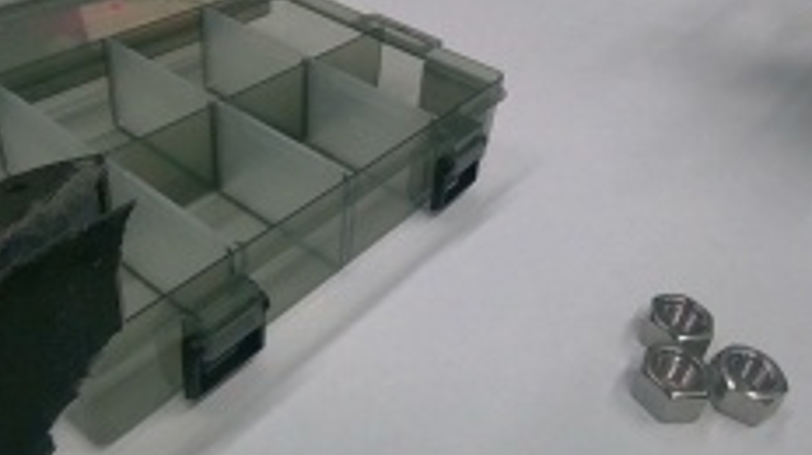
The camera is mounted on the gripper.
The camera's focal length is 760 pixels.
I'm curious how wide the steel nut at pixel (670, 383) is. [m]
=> Close to 0.021 m.
